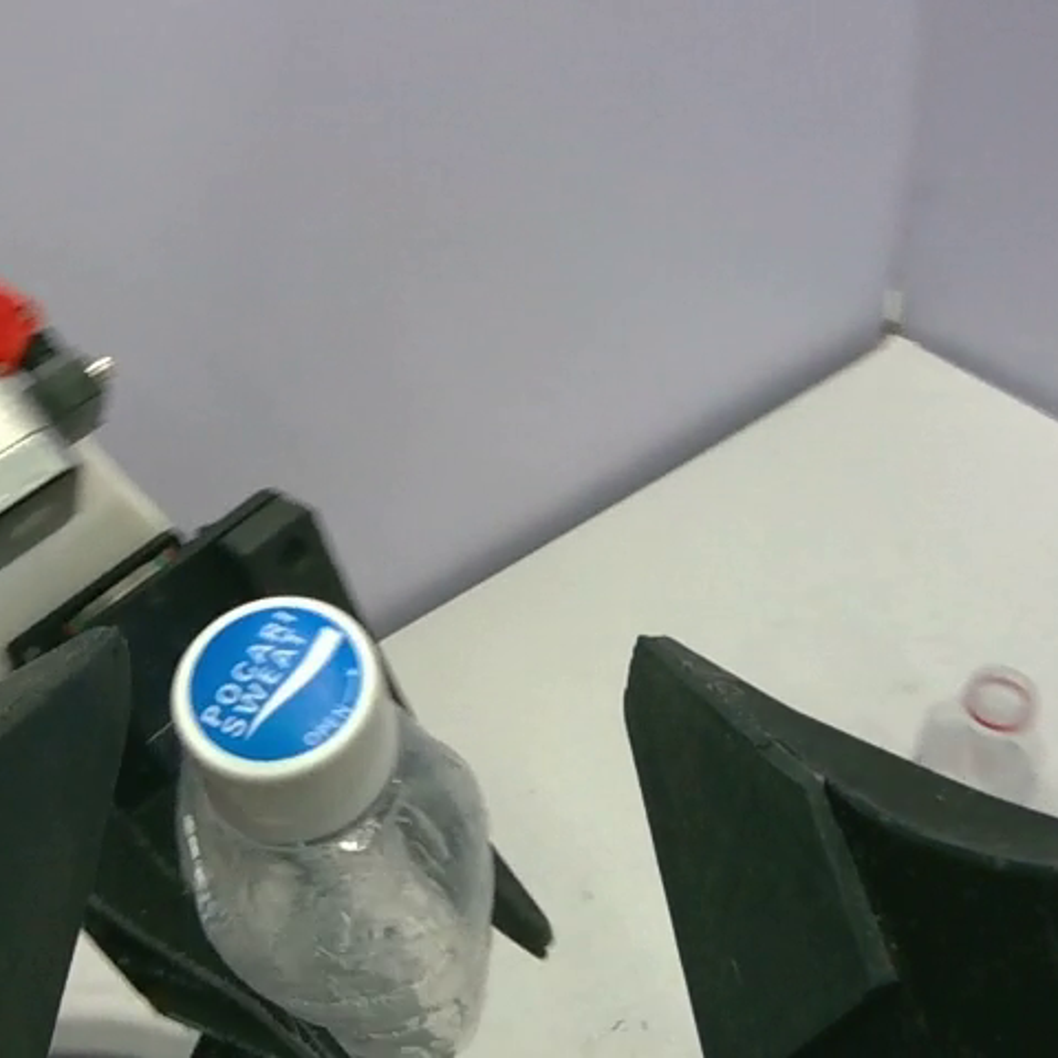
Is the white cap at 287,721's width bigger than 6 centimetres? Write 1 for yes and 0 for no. 0
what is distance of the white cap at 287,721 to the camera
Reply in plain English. The camera is 12.7 centimetres from the white cap at 287,721.
